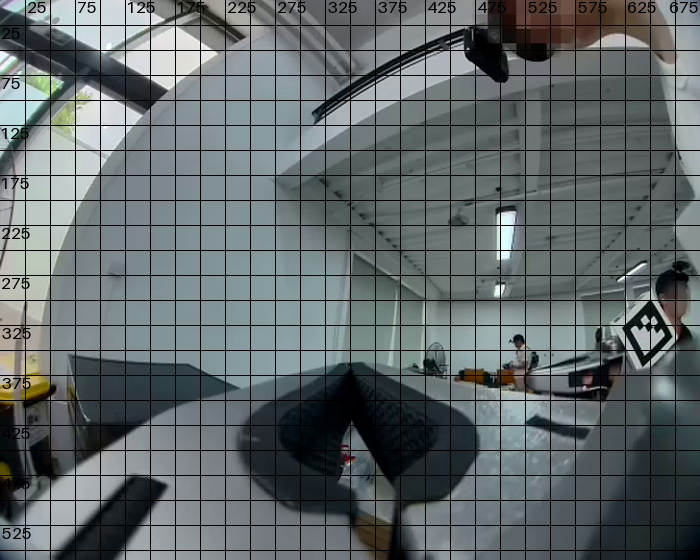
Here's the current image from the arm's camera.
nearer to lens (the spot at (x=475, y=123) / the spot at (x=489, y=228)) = spot at (x=475, y=123)
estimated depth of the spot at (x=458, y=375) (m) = 4.68
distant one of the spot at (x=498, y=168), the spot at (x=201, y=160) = spot at (x=498, y=168)
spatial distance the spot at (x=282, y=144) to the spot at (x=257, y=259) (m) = 1.20
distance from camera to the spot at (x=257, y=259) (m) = 1.48
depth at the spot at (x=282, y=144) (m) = 1.66
